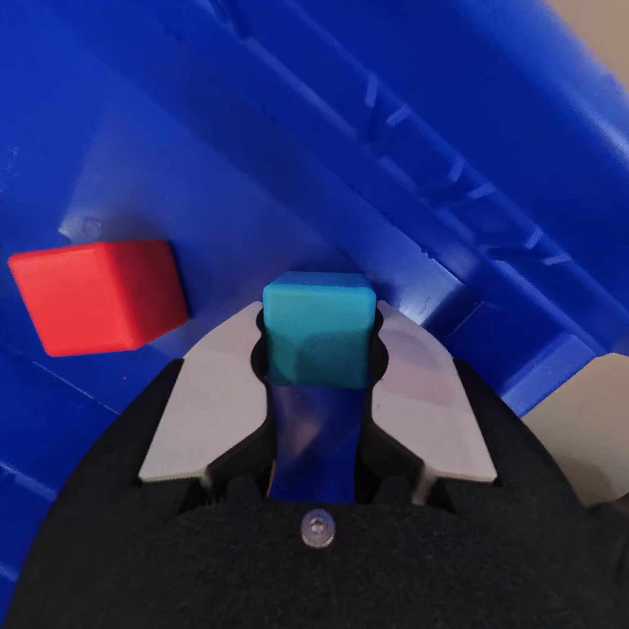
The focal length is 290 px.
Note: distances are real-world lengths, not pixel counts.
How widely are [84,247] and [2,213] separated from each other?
0.089 metres

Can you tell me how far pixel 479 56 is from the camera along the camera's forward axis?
4.0cm

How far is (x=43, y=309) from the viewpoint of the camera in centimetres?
11.6

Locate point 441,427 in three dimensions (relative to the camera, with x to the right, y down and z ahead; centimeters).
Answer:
(3.1, 2.8, 6.8)

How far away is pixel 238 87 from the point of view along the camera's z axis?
0.125 m

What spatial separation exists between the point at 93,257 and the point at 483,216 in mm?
126

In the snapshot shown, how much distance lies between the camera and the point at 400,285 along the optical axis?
143mm

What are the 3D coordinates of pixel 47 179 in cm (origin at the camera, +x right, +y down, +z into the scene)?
(-12.7, -6.4, 14.7)

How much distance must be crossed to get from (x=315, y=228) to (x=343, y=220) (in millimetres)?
14

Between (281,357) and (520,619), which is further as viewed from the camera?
(281,357)

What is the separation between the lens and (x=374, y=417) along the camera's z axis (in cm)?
7.1

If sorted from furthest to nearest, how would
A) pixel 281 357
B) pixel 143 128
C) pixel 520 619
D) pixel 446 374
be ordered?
pixel 143 128 → pixel 281 357 → pixel 446 374 → pixel 520 619

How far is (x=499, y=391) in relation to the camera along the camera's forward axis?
4.06 inches

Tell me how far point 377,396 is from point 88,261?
0.364 ft

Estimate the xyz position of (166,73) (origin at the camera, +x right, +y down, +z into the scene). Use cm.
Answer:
(-6.1, -10.1, 12.9)

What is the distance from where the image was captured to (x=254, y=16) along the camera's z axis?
0.226 ft

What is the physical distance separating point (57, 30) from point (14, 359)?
0.162 meters

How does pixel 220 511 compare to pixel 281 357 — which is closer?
pixel 220 511

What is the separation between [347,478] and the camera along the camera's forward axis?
0.496 ft

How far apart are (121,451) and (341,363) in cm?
7.2

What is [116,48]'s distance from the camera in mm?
129

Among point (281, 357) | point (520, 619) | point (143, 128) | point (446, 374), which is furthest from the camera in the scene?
point (143, 128)
